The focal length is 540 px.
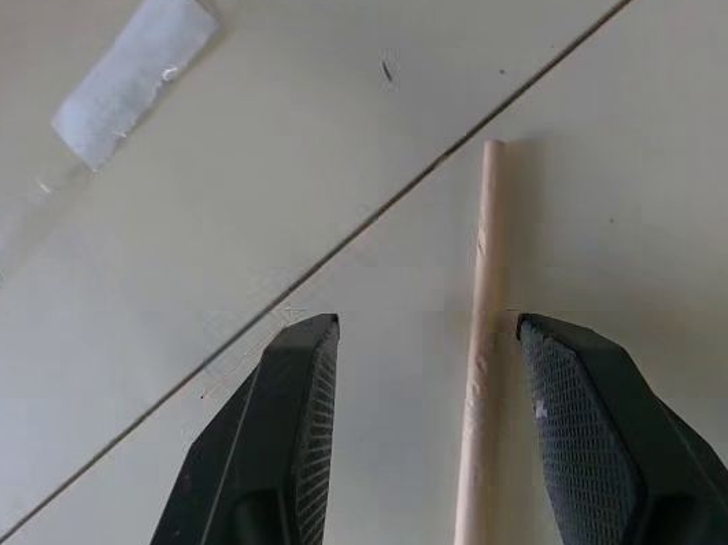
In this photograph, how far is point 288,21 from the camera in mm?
137

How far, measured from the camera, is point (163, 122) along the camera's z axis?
14.7 cm

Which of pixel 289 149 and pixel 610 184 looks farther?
pixel 289 149

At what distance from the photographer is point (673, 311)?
0.321 feet

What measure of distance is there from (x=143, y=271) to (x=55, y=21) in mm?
82

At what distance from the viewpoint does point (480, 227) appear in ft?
0.375

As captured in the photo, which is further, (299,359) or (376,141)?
(376,141)

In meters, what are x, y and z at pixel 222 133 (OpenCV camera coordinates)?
(-0.036, -0.036, 0.140)

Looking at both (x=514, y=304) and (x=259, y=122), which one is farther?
(x=259, y=122)

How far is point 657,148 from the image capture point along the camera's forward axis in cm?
10.5

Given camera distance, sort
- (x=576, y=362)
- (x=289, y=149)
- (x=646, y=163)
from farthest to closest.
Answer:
(x=289, y=149), (x=646, y=163), (x=576, y=362)

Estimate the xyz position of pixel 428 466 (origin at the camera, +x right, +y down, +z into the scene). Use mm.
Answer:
(13, 39, 109)

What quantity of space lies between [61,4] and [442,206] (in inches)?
5.12

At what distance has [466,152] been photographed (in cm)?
11.8

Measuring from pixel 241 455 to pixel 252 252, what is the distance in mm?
75

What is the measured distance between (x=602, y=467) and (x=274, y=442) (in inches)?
1.62

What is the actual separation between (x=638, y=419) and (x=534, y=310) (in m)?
0.043

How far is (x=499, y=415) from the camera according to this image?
10.6cm

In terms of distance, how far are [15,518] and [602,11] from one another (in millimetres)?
195

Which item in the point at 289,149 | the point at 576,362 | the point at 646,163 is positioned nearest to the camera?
the point at 576,362

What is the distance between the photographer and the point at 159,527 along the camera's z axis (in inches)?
2.36

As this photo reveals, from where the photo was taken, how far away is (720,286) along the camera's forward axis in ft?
0.317

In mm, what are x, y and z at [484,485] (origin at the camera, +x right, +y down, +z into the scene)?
(24, 42, 105)
